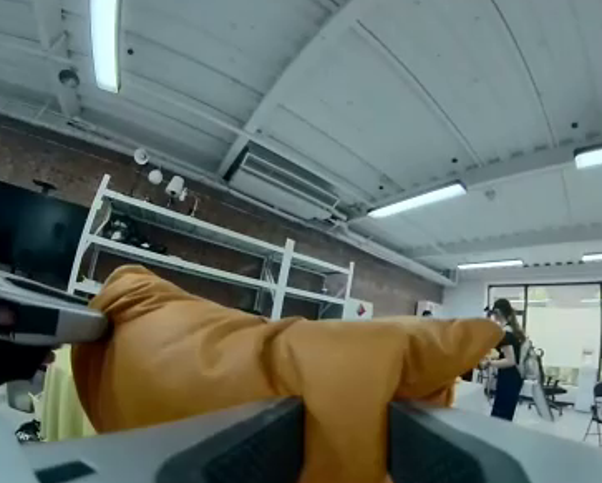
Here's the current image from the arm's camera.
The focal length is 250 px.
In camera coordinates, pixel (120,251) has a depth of 92.9 in.
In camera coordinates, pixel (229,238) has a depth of 105.5 in.
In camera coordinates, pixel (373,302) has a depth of 162.7 in.
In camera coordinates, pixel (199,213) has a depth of 118.5 in.
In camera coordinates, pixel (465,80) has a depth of 54.1 in.
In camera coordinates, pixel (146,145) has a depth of 117.5 in.
